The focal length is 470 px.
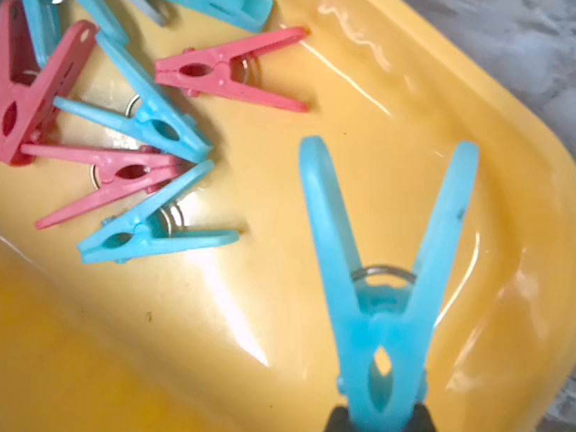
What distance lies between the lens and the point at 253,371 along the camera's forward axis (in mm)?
205

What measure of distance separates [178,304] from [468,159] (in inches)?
5.38

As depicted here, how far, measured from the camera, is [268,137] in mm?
191

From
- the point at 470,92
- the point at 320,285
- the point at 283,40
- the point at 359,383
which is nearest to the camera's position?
the point at 359,383

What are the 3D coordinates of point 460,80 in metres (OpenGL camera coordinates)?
(0.047, 0.035, -0.121)

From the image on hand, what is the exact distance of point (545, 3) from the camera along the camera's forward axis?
171mm

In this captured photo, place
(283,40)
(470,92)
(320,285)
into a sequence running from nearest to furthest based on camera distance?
(470,92) < (283,40) < (320,285)

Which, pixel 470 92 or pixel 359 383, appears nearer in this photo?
pixel 359 383

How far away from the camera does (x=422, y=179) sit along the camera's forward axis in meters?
0.185

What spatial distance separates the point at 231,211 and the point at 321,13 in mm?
80

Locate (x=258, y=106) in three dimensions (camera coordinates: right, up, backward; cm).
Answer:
(-1.0, 4.1, -18.9)

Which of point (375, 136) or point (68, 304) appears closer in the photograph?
point (375, 136)

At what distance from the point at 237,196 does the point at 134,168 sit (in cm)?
3.9

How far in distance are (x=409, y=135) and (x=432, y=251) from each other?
98 millimetres

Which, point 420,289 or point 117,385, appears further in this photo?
point 117,385

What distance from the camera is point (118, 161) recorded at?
0.187m

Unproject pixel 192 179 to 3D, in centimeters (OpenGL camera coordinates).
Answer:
(-3.3, 1.3, -18.5)

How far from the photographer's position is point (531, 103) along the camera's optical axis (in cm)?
17.8

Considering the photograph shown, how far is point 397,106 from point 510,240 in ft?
0.217

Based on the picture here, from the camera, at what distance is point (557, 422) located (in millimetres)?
193

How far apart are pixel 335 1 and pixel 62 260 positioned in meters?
0.141

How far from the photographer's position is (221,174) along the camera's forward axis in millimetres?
195

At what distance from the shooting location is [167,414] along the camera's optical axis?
20.0 cm
